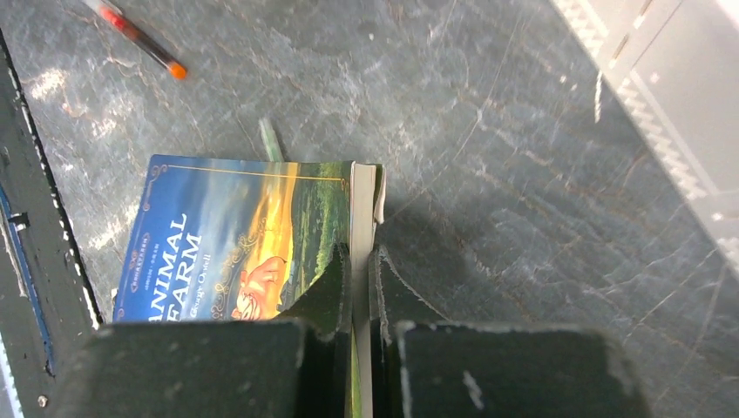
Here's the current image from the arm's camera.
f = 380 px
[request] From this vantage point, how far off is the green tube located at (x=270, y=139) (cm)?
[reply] 25.6 centimetres
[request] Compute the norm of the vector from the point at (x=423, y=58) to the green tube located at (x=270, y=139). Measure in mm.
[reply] 113 millimetres
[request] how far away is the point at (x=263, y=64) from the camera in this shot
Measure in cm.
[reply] 26.4 centimetres
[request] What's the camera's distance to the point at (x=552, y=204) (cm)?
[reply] 19.3 centimetres
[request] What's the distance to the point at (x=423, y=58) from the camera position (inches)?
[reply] 8.8 inches
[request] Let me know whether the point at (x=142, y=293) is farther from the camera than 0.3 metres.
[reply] nope
